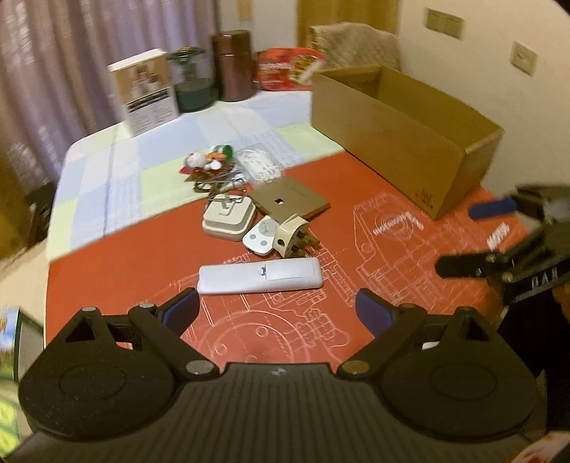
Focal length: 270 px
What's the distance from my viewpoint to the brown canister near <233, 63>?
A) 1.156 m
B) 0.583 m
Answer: B
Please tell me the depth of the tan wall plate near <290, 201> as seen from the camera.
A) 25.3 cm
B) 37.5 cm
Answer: B
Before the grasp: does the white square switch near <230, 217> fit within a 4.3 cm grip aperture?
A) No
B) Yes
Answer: A
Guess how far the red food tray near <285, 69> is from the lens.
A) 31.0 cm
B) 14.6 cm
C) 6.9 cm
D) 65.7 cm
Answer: D
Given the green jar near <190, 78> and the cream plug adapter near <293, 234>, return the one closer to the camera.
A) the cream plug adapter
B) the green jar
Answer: A
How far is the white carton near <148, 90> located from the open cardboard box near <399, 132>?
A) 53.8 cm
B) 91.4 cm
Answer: A
